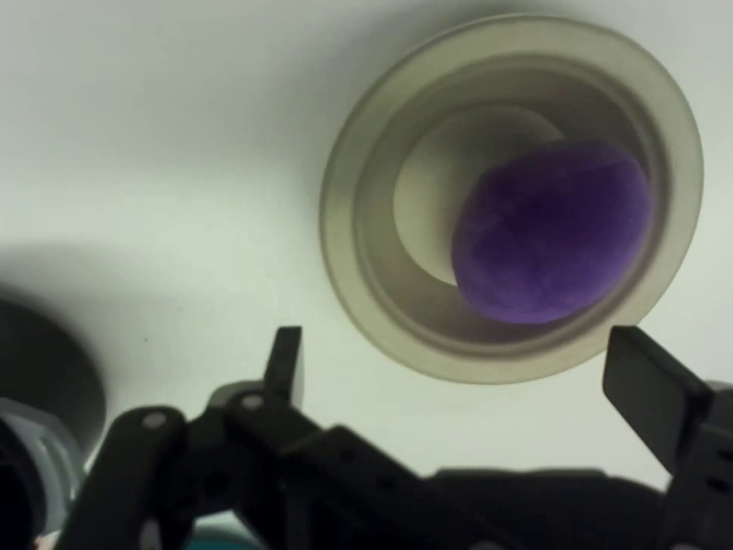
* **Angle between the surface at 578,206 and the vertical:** 61 deg
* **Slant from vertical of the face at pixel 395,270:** 30 deg
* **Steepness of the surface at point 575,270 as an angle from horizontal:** 4 deg
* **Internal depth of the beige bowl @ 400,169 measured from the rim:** 0.037 metres
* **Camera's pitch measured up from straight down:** 23 deg
